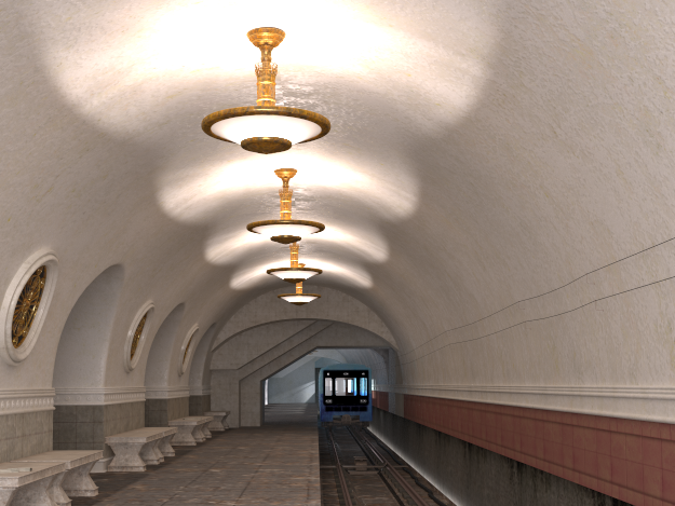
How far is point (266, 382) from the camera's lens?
6068 cm

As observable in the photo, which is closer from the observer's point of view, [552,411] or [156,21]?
[156,21]

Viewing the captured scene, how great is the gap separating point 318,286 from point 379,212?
12950 mm

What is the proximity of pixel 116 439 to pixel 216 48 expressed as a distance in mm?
7726

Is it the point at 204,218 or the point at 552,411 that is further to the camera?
the point at 204,218

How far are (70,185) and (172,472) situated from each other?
19.5ft

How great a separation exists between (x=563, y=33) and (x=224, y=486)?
7720 millimetres

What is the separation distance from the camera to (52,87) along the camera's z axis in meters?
7.19

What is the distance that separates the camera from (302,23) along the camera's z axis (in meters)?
7.41

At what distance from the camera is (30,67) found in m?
6.70

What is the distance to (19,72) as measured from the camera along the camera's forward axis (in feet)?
21.9

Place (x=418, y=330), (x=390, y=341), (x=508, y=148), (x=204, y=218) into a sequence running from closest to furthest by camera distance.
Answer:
(x=508, y=148)
(x=204, y=218)
(x=418, y=330)
(x=390, y=341)

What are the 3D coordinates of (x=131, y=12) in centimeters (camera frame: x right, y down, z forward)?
(-143, -167, 674)

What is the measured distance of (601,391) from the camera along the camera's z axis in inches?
326

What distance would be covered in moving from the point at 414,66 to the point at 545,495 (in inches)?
215

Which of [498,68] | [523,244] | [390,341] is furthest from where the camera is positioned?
[390,341]

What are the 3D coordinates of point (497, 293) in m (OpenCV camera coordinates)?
(1.97, 0.51, 11.82)

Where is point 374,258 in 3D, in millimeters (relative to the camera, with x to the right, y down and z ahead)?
(692, 107, 18142)

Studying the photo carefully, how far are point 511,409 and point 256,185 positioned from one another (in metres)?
4.52

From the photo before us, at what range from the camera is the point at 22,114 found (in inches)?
283

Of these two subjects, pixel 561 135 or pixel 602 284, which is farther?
pixel 602 284

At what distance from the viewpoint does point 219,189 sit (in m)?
12.7

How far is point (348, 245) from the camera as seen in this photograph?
1805cm
